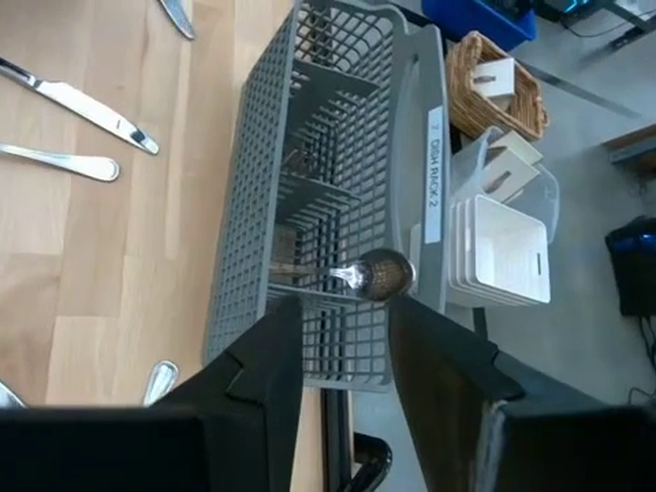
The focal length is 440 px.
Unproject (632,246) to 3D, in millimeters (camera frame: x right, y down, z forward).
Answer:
(1659, 5, 2520)

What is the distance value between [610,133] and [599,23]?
0.95m

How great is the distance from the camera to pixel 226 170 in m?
0.45

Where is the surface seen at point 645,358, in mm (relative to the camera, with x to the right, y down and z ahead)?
(1723, 615, 2507)

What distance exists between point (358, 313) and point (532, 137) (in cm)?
191.6

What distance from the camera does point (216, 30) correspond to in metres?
0.48

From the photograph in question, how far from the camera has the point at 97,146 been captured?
0.38m

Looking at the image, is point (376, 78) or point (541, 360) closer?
point (376, 78)

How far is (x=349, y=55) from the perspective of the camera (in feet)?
1.41

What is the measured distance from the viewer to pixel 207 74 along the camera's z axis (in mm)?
459

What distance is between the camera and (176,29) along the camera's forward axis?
1.483 ft

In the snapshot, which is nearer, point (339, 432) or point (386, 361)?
point (386, 361)

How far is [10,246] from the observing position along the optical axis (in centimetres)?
32.7

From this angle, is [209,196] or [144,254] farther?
[209,196]

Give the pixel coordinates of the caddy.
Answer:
(328, 179)

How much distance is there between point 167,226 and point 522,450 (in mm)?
387

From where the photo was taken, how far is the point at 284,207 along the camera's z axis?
40.2 cm

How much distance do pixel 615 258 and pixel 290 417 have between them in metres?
2.98
